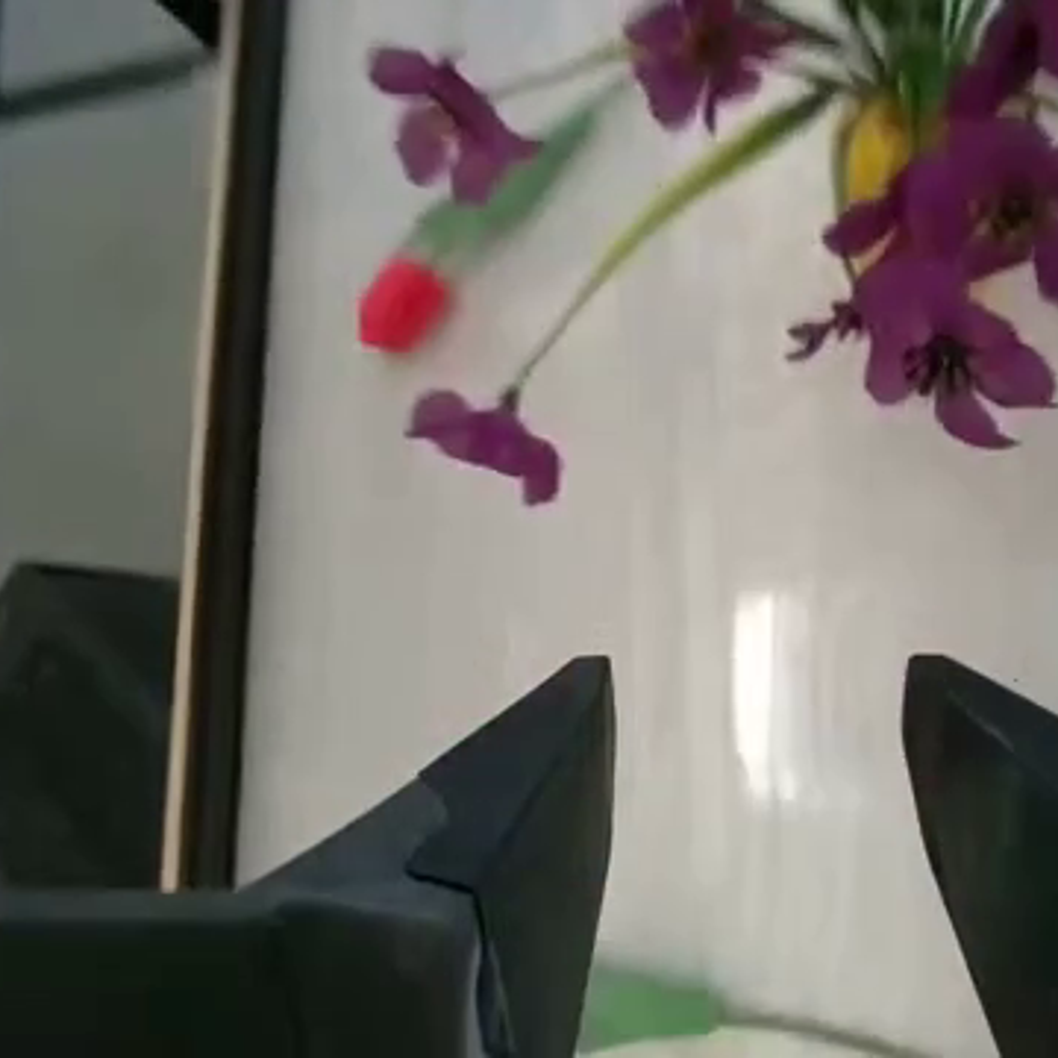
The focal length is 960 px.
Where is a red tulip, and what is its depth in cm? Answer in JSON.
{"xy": [409, 292], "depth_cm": 44.7}
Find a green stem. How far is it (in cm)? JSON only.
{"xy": [592, 60], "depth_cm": 46.6}
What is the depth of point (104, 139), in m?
1.721
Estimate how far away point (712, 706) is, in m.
0.407
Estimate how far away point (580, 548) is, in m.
0.433
